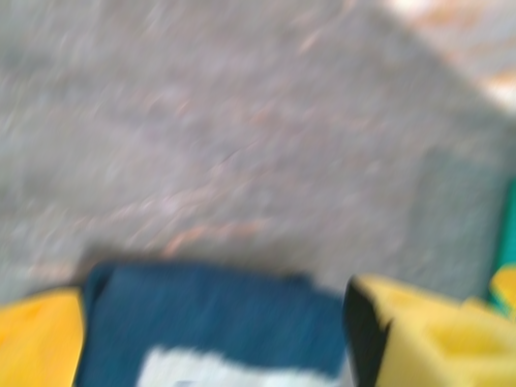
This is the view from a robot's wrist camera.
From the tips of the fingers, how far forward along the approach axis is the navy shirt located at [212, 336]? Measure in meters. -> 0.118
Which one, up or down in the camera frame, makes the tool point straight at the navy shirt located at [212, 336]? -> down
